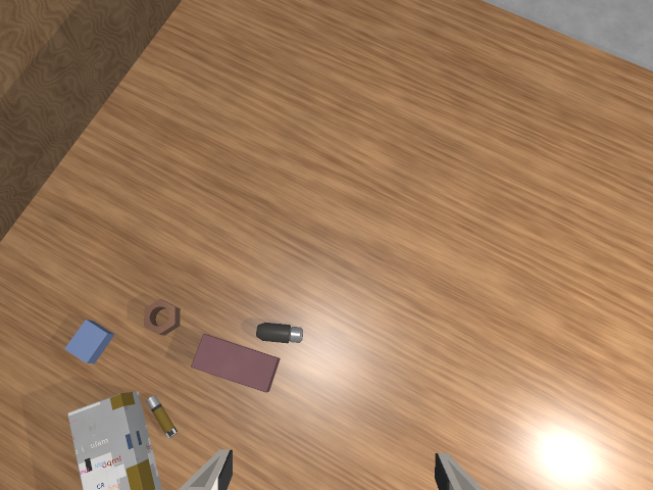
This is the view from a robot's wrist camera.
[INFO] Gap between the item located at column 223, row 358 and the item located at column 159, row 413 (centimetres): 4.8 centimetres
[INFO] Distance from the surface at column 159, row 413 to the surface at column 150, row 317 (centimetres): 9.6 centimetres
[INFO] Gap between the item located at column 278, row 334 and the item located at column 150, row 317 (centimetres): 8.5 centimetres
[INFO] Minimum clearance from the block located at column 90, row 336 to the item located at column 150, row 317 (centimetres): 3.7 centimetres
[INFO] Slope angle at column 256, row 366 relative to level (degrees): 0°
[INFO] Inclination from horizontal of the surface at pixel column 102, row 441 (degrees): 0°
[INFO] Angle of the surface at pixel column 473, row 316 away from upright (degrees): 90°
